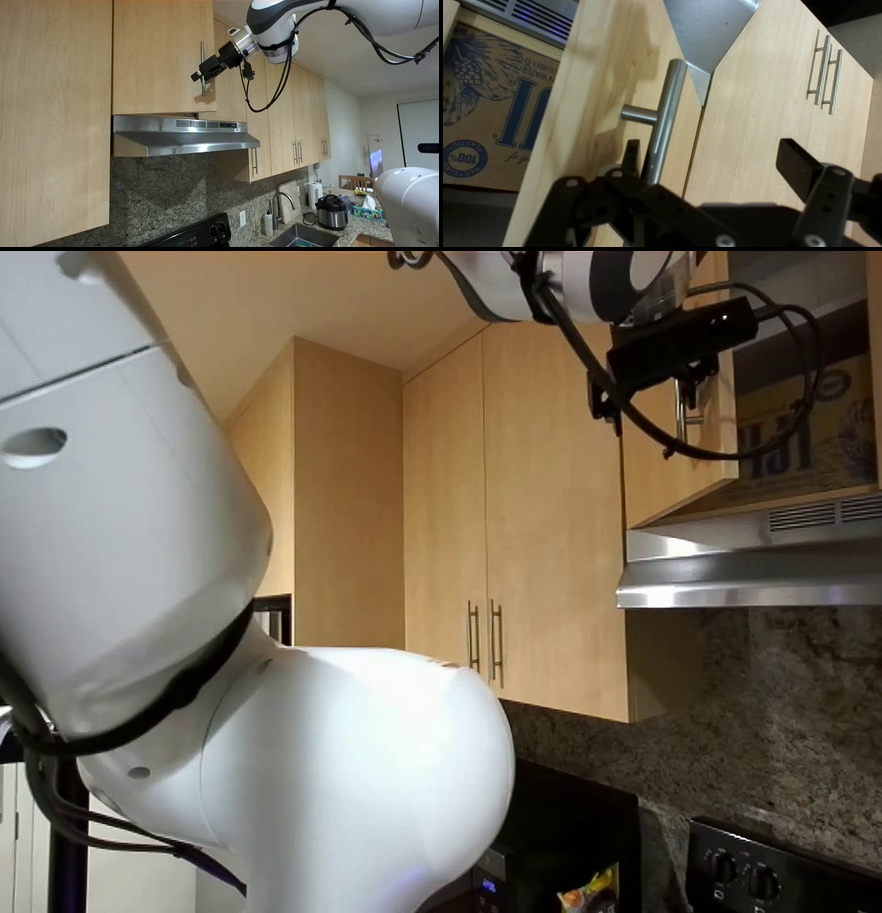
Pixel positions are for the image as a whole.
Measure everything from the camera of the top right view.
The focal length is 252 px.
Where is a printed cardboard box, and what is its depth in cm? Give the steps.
Pixel: (511, 99)
Opposite edges: (462, 185), (507, 40)
Size in the image = sqrt((507 - 462)**2 + (185 - 40)**2) = 152 px
Physical size ~ 17.9 cm
Depth = focal length * physical size / size in the image = 252 * 17.9 / 152 = 29.7 cm
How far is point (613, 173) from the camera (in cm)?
11.5
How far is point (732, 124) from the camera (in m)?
0.511
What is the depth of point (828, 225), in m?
0.077
